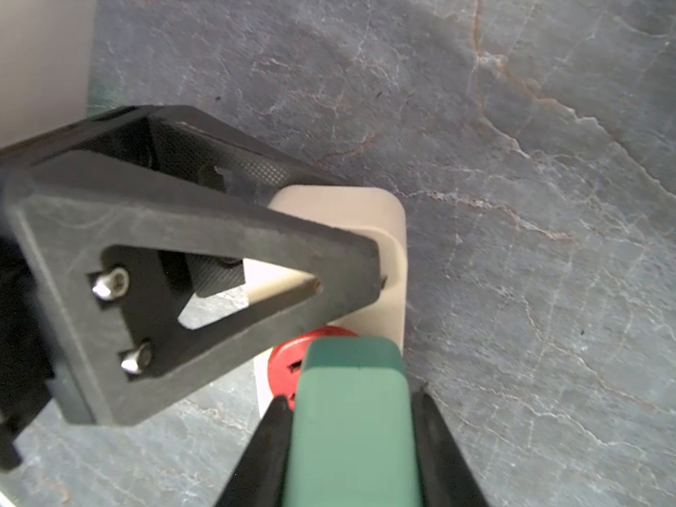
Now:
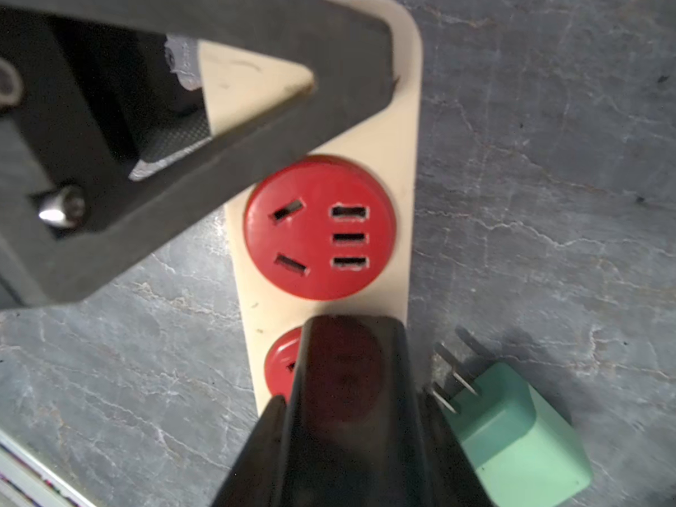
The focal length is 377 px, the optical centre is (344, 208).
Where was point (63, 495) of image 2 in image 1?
out of view
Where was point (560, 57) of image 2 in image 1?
[628, 282]
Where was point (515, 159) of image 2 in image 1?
[571, 360]
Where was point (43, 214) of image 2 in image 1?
moved
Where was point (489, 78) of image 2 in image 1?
[557, 285]
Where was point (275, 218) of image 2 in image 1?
moved
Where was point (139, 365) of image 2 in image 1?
[159, 460]
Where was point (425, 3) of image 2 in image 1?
[506, 206]
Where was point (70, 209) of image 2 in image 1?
moved
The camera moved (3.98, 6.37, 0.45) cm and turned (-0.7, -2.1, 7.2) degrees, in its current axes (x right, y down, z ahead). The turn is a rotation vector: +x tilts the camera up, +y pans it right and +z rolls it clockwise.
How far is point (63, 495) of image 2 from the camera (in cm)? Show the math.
Match in image 1: out of view, so can't triangulate
Estimated depth ≈ 28.0 cm
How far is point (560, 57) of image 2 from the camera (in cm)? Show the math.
Match in image 1: (628, 282)
Lens distortion: small, but non-square pixels can throw off triangulation
Estimated depth ≈ 14.1 cm
